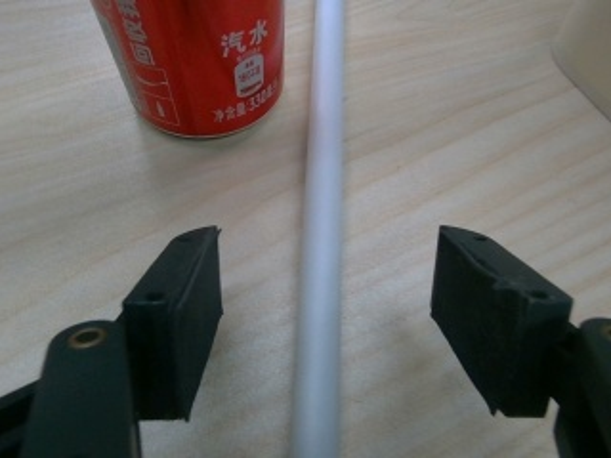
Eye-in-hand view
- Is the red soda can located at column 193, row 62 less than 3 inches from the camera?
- nope
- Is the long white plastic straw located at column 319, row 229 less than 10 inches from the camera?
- yep
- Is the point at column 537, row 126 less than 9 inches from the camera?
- yep
